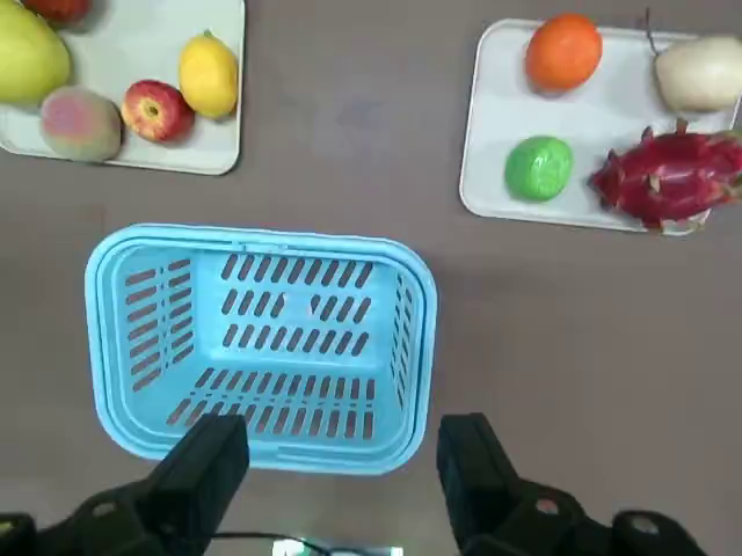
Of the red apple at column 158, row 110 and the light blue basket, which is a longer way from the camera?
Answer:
the light blue basket
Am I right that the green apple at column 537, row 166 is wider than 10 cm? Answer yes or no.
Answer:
no
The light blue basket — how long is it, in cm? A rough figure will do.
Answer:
about 32 cm
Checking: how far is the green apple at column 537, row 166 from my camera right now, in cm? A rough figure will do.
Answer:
about 48 cm
